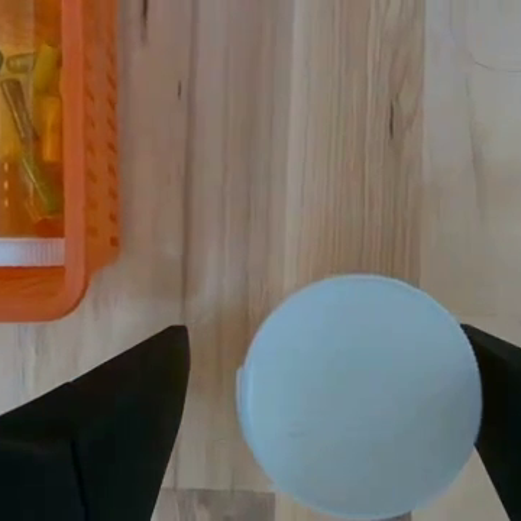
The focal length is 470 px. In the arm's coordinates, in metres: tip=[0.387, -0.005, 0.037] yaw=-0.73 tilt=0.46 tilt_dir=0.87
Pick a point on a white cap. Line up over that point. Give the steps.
White cap: pixel (361, 394)
Where the gripper would land: (323, 346)
Error right in the image ≈ 0.005 m
Error up in the image ≈ -0.007 m
Image right, in the arm's axes = (cos(yaw), sin(yaw)) = (cos(-0.73), sin(-0.73)) = (0.745, -0.667)
Image up, in the arm's axes = (-sin(yaw), cos(yaw)) = (0.667, 0.745)
Move = error right * image right + error up * image up = 0.005 * (0.745, -0.667) + (-0.007) * (0.667, 0.745) = (-0.001, -0.009) m
Target = tip + move = (0.387, -0.005) + (-0.001, -0.009) = (0.386, -0.014) m
Distance to move = sqrt((-0.001)^2 + (-0.009)^2) = 0.009 m
Lined up before moving (within 0.02 m)? 0.009 < 0.02, so yes
